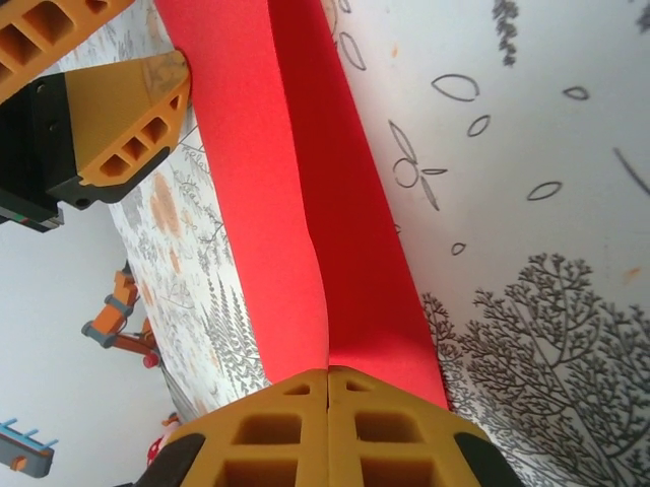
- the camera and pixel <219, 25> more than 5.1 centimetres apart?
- yes
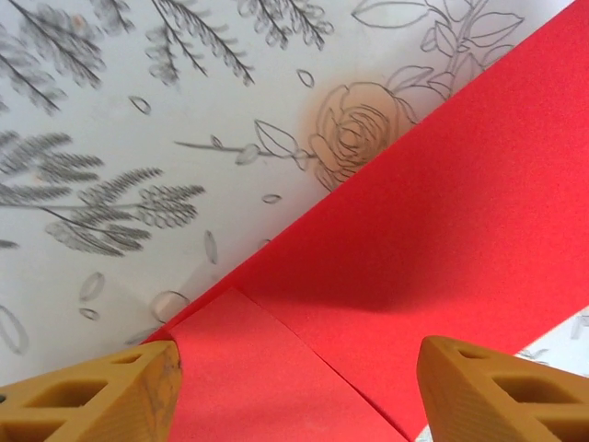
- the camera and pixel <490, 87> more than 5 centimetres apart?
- yes
